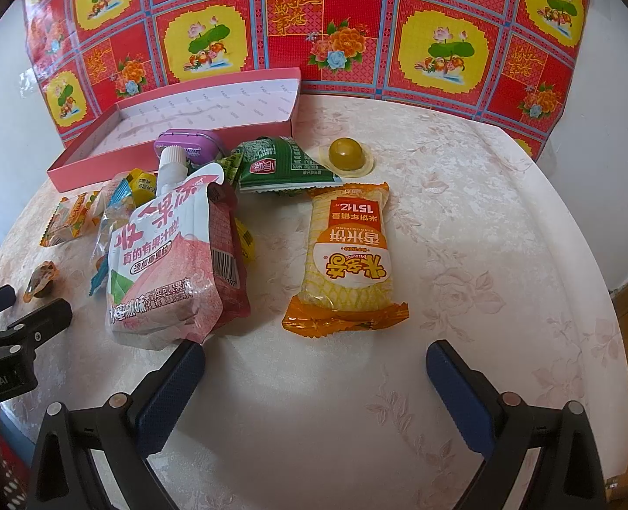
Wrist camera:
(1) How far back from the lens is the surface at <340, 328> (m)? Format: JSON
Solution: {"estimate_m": 0.105}
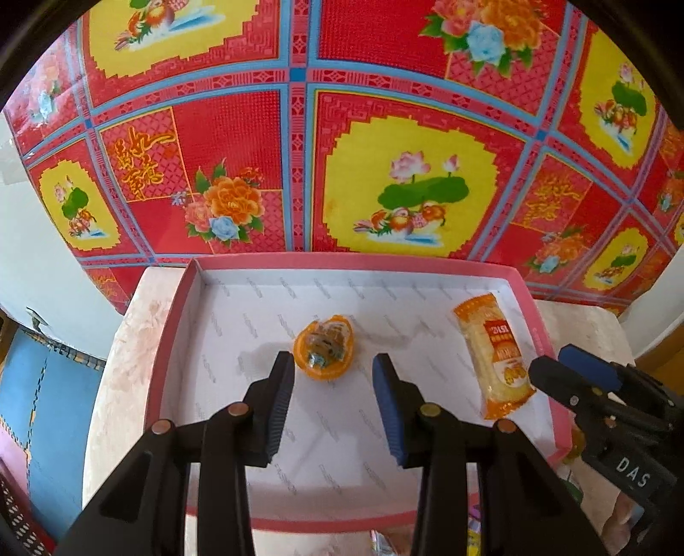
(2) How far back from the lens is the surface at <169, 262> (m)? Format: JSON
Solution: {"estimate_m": 0.211}
